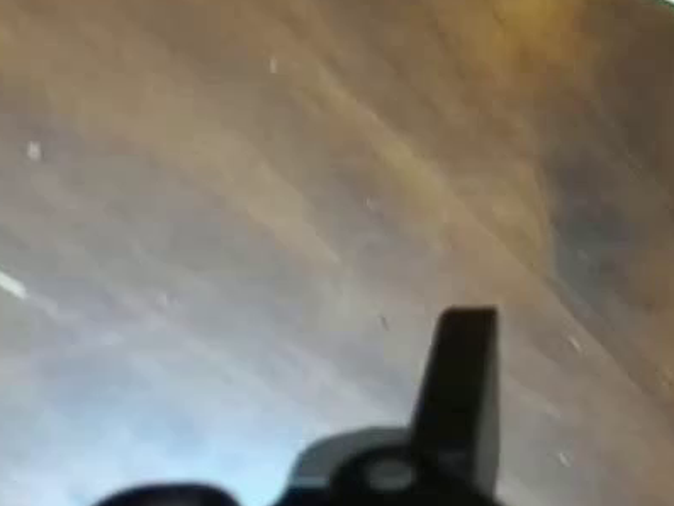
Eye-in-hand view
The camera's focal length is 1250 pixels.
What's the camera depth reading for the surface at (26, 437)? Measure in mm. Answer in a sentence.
It's 365 millimeters away.
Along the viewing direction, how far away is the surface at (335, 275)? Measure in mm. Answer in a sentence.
It's about 352 millimeters away.
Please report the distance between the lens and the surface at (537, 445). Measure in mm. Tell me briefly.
About 400 millimeters from the camera.
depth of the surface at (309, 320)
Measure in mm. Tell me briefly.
Roughly 359 millimeters.
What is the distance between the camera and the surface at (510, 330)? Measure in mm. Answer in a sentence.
I'd estimate 372 millimeters.
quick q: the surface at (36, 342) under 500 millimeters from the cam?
Yes.
